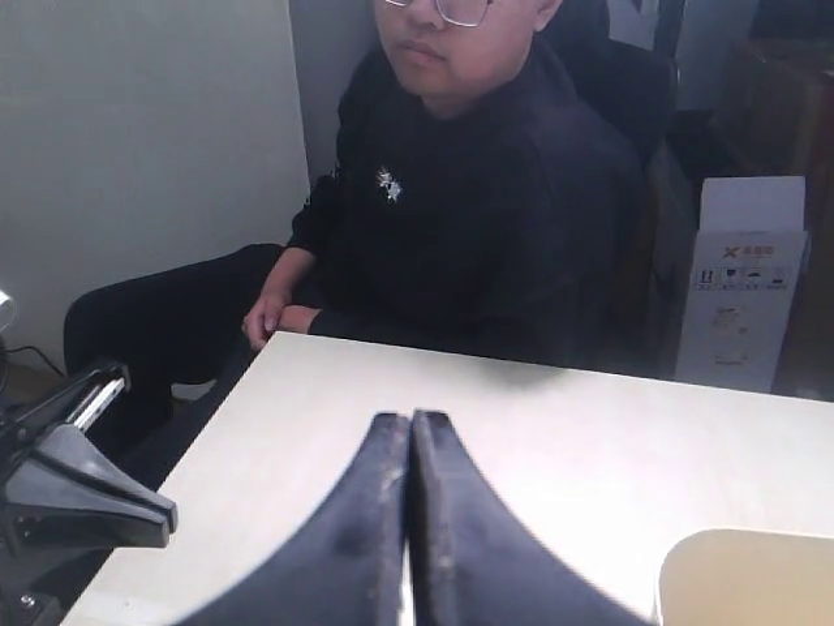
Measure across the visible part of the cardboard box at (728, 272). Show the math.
Real size ~ 36.2 cm
Edges: (653, 262), (796, 281)
Size in pixels = sqrt((796 - 653)**2 + (281 - 262)**2) = 144 px
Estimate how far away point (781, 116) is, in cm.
149.0
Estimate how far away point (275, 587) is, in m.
0.065
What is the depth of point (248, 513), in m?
0.561
